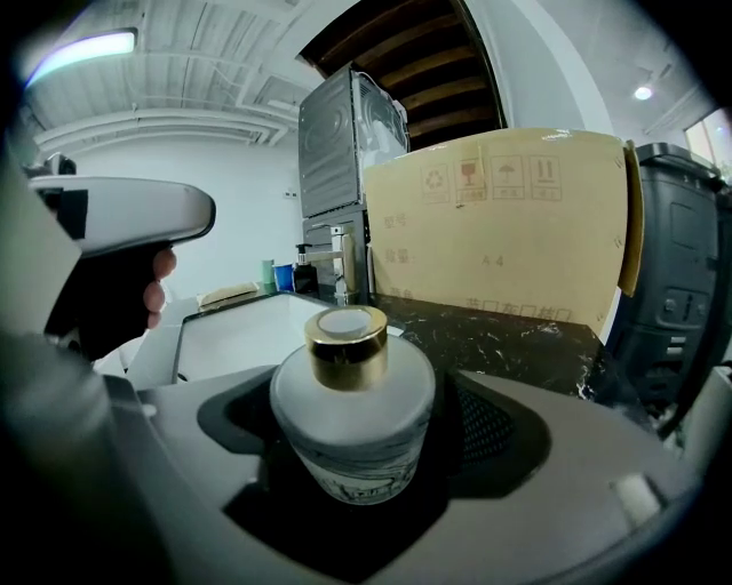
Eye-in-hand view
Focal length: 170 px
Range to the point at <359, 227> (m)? Approx. 0.735 m.
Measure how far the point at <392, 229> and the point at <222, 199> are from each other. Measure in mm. Approx. 2395 mm.
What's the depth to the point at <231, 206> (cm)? Approx. 172.3 cm.
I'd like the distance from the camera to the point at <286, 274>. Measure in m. Approx. 0.556 m.
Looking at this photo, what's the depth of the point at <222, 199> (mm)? Approx. 1621 mm.
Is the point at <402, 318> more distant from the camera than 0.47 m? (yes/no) No.
